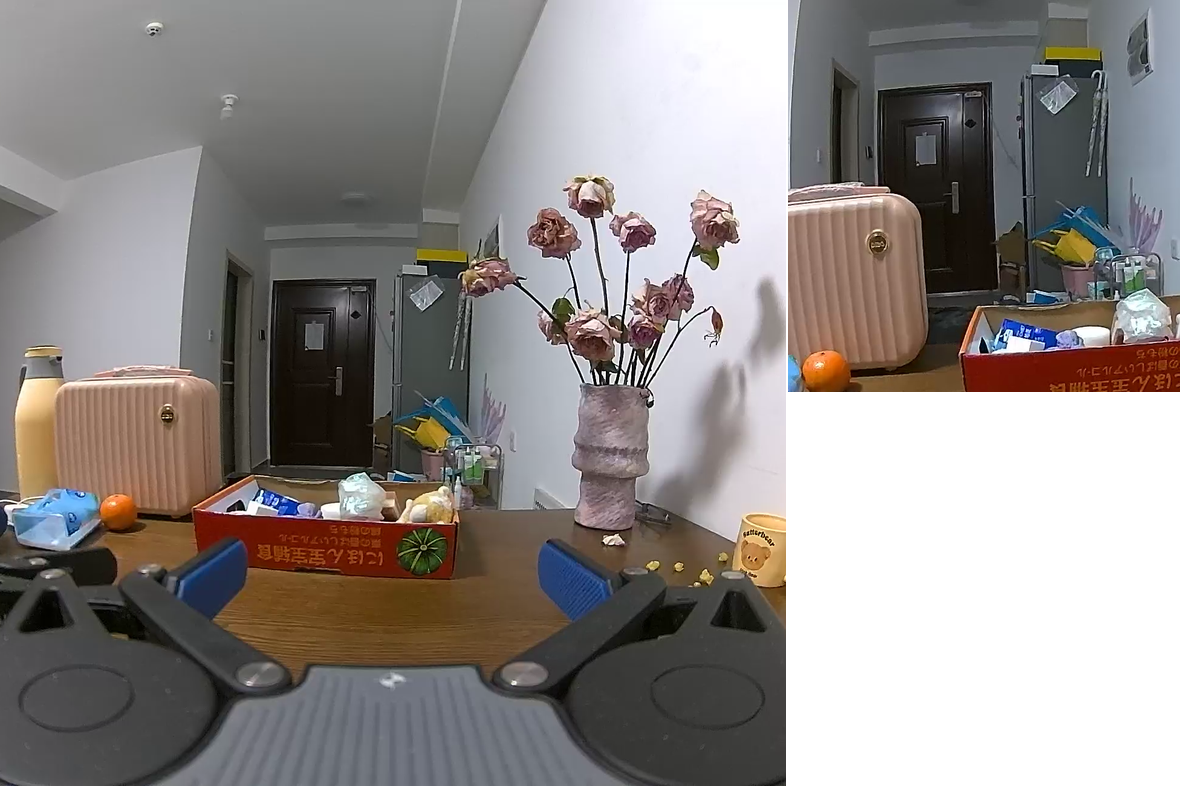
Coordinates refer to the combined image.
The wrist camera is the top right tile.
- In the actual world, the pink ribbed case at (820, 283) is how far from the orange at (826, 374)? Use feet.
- 0.4 ft
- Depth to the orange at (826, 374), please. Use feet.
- 1.8 ft
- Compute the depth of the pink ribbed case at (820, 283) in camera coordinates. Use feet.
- 2.1 ft
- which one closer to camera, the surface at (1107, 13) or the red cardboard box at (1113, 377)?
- the red cardboard box at (1113, 377)
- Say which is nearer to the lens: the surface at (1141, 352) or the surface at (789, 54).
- the surface at (1141, 352)
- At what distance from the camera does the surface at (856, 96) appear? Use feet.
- 14.2 ft
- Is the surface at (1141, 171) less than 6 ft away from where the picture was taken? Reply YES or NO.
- NO
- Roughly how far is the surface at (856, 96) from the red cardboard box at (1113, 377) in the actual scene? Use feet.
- 13.9 ft
